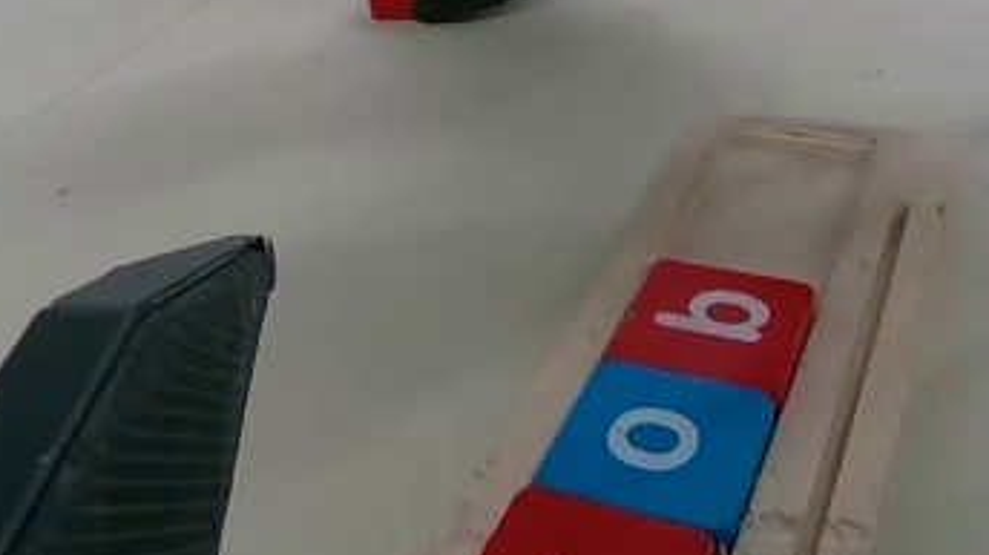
Query: In the real world, how wide is the blue block @ [656, 444]?
Result: 0.033 meters
Query: From this vantage point, how far off is the blue block @ [656, 444]?
Result: 0.186 meters
